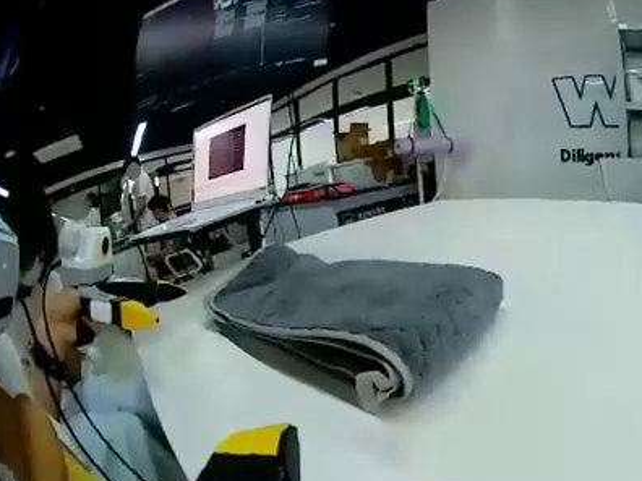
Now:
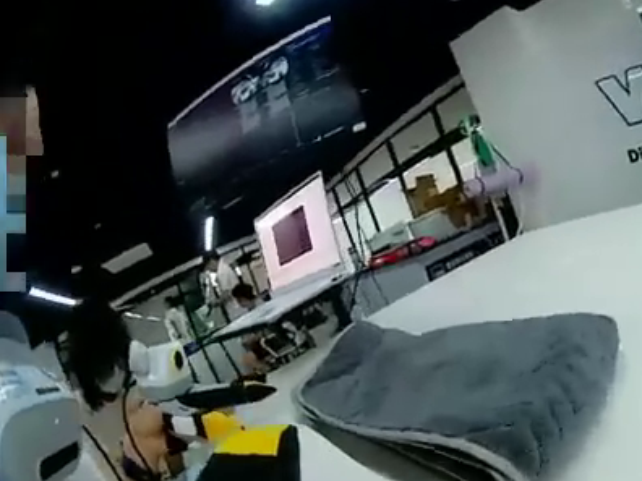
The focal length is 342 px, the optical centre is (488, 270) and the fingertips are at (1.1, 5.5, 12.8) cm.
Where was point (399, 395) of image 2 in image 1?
[308, 306]
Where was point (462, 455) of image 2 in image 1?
[362, 349]
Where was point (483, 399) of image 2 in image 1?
[383, 313]
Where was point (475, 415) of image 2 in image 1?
[376, 320]
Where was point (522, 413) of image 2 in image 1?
[414, 326]
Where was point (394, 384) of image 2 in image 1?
[304, 298]
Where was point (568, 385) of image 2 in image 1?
[454, 315]
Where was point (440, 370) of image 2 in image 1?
[345, 291]
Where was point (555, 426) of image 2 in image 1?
[438, 340]
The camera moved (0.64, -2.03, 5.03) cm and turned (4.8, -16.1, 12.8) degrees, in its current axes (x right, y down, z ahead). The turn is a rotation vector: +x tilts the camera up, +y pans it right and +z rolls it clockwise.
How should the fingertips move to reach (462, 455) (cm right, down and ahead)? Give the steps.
In image 1: (362, 349)
Lens distortion: too large to triangulate
Estimated depth ≈ 16.6 cm
Right of the camera ≈ -1.4 cm
Down from the camera ≈ 10.1 cm
Offset = (right, down, depth) - fingertips = (-1.4, 10.1, 16.6) - (1.1, 5.5, 12.8) = (-2.5, 4.6, 3.8) cm
Would closing now pinch that exact spot? no
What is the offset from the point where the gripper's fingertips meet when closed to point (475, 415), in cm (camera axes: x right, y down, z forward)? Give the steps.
In image 1: (376, 320)
Lens distortion: too large to triangulate
Estimated depth ≈ 18.8 cm
Right of the camera ≈ -0.8 cm
Down from the camera ≈ 8.5 cm
Offset = (right, down, depth) - fingertips = (-0.8, 8.5, 18.8) - (1.1, 5.5, 12.8) = (-1.9, 3.0, 6.0) cm
Would closing now pinch that exact spot? no
